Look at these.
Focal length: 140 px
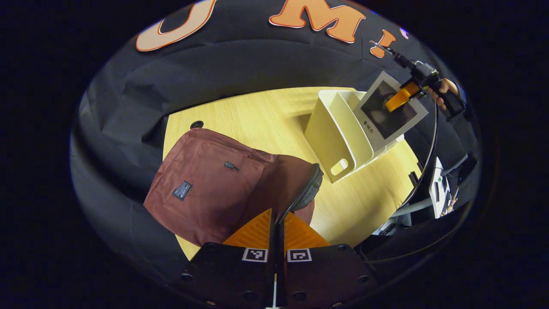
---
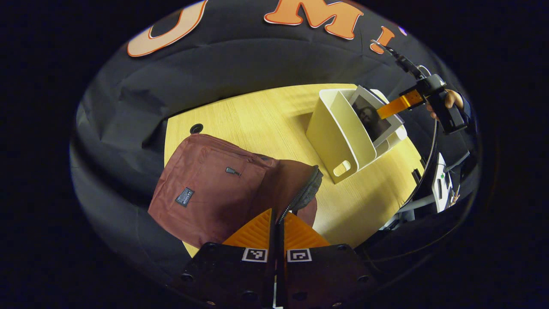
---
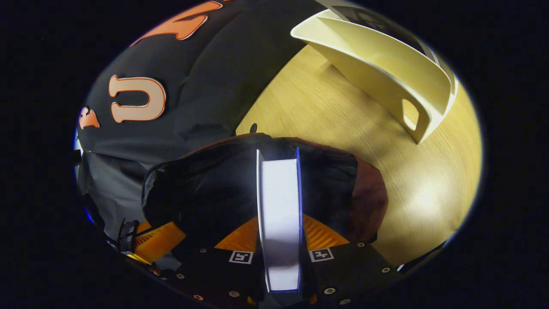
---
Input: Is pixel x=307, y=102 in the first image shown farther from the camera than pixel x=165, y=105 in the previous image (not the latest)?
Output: Yes
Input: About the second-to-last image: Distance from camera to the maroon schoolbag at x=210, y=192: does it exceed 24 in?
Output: No
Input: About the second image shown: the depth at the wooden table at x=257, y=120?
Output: 19.9 in
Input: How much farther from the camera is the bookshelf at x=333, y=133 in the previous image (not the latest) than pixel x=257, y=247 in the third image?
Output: 9.8 in
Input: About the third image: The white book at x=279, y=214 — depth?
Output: 4.2 in
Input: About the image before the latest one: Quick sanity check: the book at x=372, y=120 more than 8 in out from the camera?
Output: Yes
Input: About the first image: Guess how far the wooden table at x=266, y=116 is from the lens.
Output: 20.7 in
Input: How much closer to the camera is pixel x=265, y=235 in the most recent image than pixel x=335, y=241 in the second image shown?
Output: 8.3 in
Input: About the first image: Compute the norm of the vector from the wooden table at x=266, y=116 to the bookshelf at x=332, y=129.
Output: 11.3 in
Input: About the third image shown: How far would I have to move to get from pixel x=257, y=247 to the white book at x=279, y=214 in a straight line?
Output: 1.4 in
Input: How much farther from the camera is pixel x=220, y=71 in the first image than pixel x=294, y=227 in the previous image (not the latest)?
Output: 10.8 in
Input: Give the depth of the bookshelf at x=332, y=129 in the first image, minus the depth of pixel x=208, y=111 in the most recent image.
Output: -5.8 in
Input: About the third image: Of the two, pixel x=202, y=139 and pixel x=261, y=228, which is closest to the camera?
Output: Pixel x=261, y=228
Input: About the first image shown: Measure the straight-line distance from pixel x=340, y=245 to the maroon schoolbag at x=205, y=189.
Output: 11.3 in
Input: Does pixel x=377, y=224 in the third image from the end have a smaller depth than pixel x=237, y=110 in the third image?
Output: Yes
